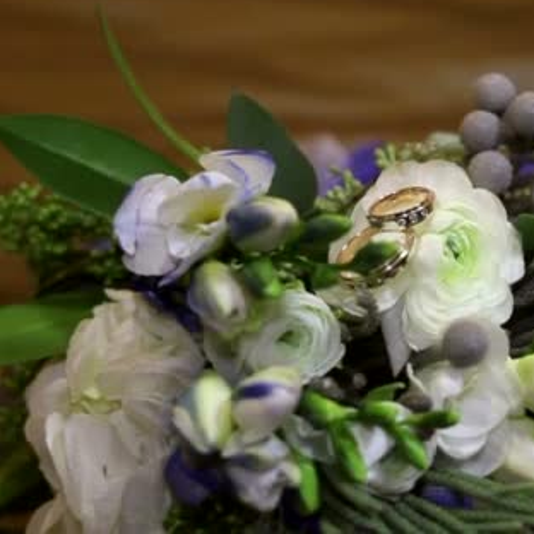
From the camera, how far is the spot at pixel <47, 139>?
[A] 25.7 cm
[B] 192.9 cm
[C] 98.5 cm
[D] 50.3 cm
-> [D] 50.3 cm
Give me the depth of the green stem near <142, 94>.
[A] 117.1 cm
[B] 55.5 cm
[C] 247.2 cm
[D] 26.3 cm
-> [B] 55.5 cm
Please give distance of the green stem near <142, 94> from the green leaf near <79, 158>.
[A] 1.4 cm
[B] 0.7 cm
[C] 5.5 cm
[D] 2.7 cm
-> [C] 5.5 cm
Tell me the distance between the camera and the green leaf near <79, 158>.
[A] 26.2 cm
[B] 50.5 cm
[C] 13.6 cm
-> [B] 50.5 cm
What's the as-the-crow-flies distance from the cream colored flower near <444, 257> to the silver berry cluster near <533, 139>?
[A] 10.2 cm
[B] 3.8 cm
[C] 6.2 cm
-> [C] 6.2 cm
Does the cream colored flower near <444, 257> lie beyond 70 cm of the camera?
[A] Yes
[B] No
-> [B] No
Between the gold ring near <380, 267> and the pair of gold rings near <391, 228>, what's the distance?
-> 1.4 cm
What's the 3D distance the spot at pixel <47, 139> to the spot at pixel <474, 365>?
[A] 50.4 cm
[B] 26.8 cm
[C] 14.3 cm
-> [C] 14.3 cm
